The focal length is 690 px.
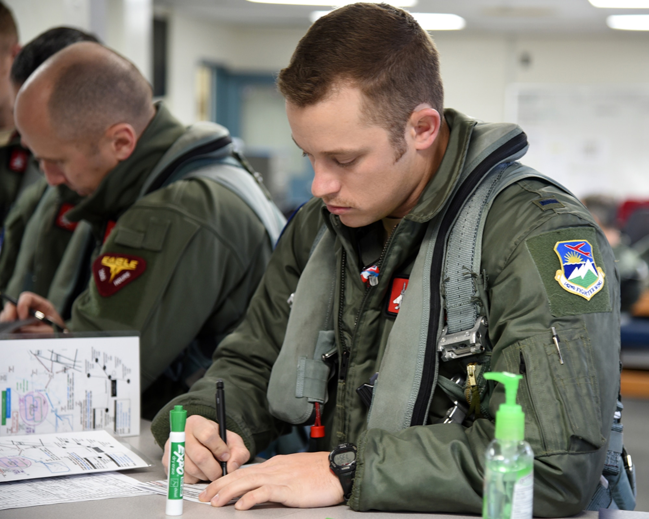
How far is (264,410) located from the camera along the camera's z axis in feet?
4.53

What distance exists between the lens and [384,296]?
1.26 metres

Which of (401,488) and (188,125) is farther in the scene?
(188,125)

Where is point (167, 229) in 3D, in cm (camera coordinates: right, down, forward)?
(-39, -8, 173)

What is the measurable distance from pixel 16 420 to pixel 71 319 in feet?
1.33

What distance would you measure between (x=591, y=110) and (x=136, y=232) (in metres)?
7.60

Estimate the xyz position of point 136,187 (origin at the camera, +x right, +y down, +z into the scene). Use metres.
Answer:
(-0.52, -0.20, 1.93)

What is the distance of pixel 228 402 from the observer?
1330 millimetres

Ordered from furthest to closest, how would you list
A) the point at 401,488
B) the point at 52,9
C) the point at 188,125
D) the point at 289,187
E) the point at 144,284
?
the point at 289,187 → the point at 52,9 → the point at 188,125 → the point at 144,284 → the point at 401,488

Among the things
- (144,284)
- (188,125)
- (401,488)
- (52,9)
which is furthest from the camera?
(52,9)

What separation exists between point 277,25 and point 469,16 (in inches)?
98.7

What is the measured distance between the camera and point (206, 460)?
116 centimetres

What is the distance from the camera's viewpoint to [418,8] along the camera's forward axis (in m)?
7.12

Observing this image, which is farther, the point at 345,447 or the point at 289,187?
the point at 289,187

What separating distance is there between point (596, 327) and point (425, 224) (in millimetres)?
350

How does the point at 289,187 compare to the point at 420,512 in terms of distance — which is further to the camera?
the point at 289,187

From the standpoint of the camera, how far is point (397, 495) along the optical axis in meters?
1.01

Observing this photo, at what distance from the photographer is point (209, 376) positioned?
1.42 m

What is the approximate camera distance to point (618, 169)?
809 cm

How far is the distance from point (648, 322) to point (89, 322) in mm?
3873

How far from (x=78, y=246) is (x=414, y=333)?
4.27 ft

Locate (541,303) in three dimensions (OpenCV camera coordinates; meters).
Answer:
(0.32, 0.07, 1.02)

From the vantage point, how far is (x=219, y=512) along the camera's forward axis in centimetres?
103
